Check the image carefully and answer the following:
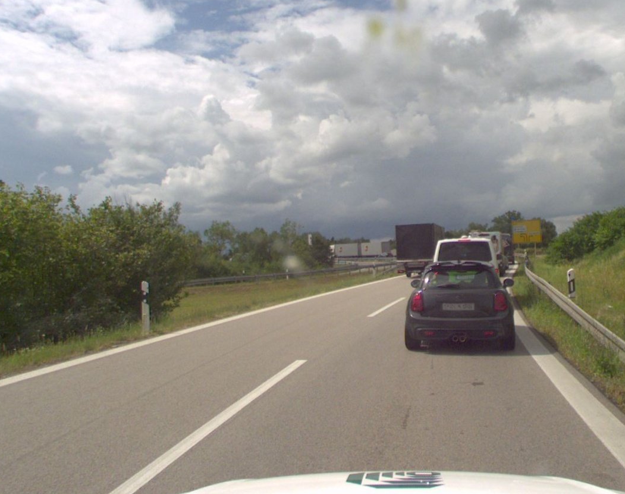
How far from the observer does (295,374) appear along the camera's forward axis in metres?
7.56

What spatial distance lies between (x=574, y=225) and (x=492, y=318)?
5313 centimetres

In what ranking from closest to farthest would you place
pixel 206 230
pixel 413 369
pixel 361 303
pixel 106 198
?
1. pixel 413 369
2. pixel 361 303
3. pixel 106 198
4. pixel 206 230

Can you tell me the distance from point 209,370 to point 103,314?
32.2ft

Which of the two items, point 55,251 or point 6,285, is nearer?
point 6,285

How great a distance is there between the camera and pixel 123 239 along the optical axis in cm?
2170

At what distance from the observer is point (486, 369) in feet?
24.4

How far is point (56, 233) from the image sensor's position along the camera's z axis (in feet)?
55.1

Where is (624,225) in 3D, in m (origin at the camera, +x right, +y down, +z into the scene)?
(27.10, -1.86, 46.78)

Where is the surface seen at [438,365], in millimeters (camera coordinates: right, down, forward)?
(1756, 1593, 7698)

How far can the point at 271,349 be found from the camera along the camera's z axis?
966cm

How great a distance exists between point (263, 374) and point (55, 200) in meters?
14.0

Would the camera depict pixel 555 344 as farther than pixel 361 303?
No

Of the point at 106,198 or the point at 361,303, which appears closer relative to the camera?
the point at 361,303

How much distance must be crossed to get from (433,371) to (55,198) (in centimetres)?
1562

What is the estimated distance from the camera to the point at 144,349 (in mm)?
10490

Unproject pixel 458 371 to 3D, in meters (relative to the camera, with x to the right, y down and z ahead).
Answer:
(1.99, 1.65, 7.52)

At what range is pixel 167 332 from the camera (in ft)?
42.2

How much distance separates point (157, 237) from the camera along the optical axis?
865 inches

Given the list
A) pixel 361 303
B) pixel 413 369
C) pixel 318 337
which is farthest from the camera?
pixel 361 303

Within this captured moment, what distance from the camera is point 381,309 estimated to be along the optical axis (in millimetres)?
15941

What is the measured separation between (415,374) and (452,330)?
153 centimetres

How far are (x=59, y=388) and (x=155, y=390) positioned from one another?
4.19 feet
